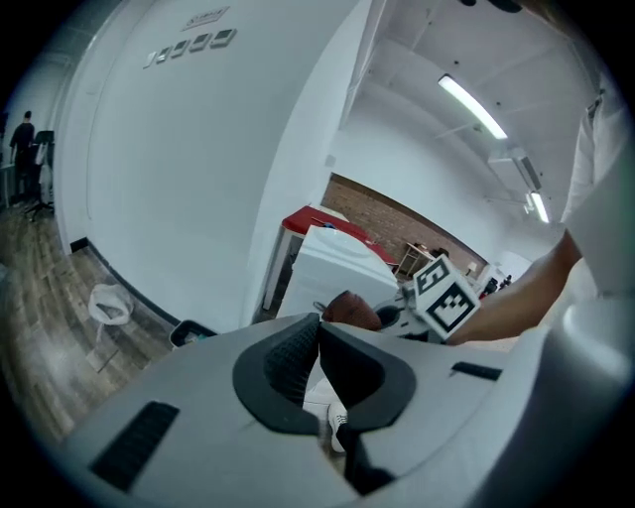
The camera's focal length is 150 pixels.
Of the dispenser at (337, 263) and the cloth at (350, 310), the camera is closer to the cloth.
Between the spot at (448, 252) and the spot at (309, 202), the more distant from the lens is the spot at (448, 252).
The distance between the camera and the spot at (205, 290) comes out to 21 inches.
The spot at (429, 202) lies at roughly 105 inches from the camera.
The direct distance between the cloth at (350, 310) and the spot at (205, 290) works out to 24 inches.
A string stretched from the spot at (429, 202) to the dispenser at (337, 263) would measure 135 inches.
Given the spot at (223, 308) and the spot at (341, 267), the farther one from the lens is the spot at (223, 308).
